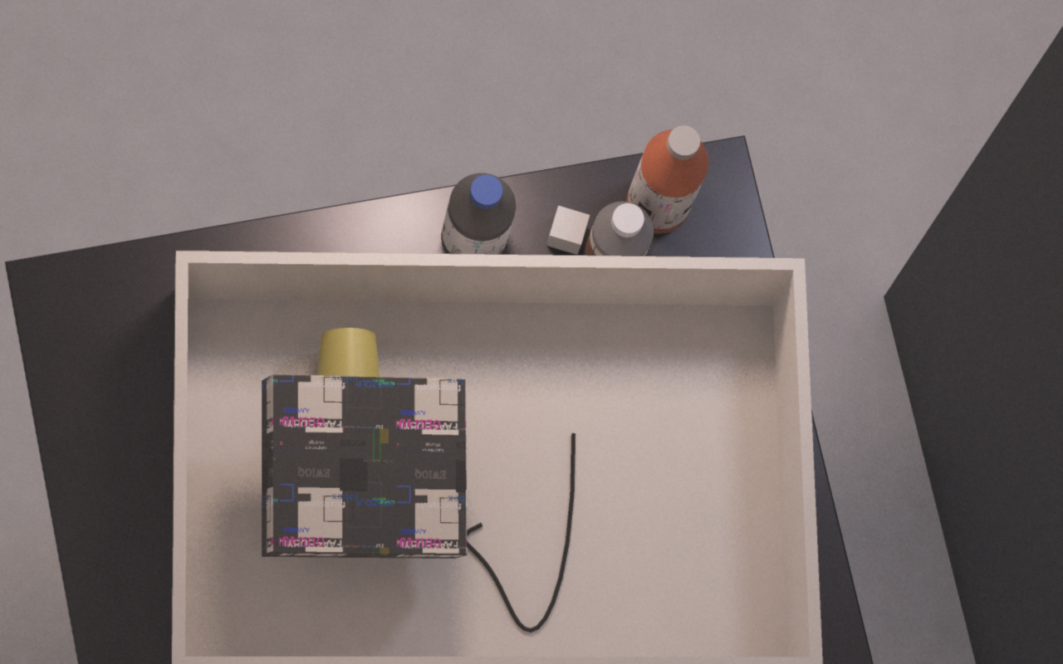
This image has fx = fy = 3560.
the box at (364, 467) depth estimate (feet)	11
